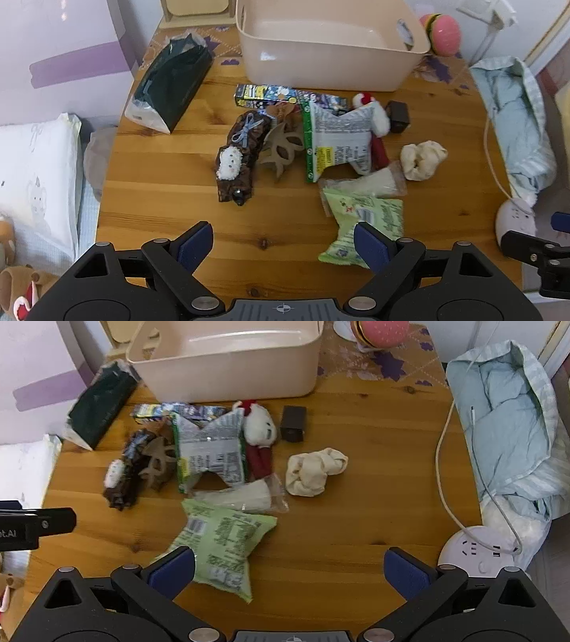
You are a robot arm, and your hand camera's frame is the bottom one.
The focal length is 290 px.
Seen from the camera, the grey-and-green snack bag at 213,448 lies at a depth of 353 millimetres.
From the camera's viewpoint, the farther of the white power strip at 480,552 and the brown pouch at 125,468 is the brown pouch.
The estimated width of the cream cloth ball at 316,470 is 53 millimetres.
